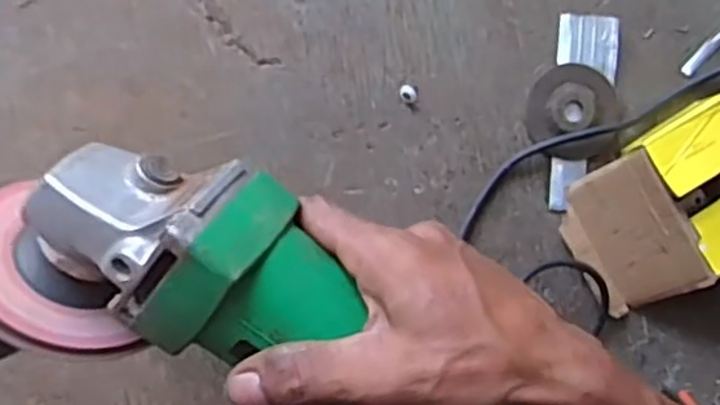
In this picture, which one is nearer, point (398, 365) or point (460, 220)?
point (398, 365)

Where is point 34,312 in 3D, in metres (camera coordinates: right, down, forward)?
(-0.126, 0.044, 0.342)

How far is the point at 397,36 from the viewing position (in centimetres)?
60.5

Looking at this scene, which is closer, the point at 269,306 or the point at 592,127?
the point at 269,306

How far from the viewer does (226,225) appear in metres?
0.315

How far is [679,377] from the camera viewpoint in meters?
0.592

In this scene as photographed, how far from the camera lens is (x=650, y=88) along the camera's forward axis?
0.590 meters

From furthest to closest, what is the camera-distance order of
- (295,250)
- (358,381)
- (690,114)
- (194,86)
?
(194,86) → (690,114) → (295,250) → (358,381)

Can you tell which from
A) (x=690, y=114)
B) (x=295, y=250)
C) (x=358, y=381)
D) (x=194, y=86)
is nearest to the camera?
(x=358, y=381)

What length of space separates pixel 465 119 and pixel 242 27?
0.180 m

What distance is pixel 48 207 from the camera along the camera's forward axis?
33.1 centimetres

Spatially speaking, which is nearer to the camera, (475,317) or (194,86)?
(475,317)

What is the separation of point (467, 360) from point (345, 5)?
0.380 metres

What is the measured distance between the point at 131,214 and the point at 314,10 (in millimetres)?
325

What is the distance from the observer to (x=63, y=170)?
1.105 feet

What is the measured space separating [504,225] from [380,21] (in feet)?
0.604

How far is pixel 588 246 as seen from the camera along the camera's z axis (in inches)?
23.23

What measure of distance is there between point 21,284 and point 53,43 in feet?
1.080

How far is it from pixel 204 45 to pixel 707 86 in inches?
15.47

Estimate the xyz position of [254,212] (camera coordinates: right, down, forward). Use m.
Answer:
(-0.040, 0.004, 0.325)

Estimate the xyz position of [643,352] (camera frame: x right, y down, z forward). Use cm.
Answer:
(22.9, 12.2, 59.6)

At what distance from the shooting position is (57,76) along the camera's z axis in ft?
2.063

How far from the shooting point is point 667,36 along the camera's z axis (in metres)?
0.592
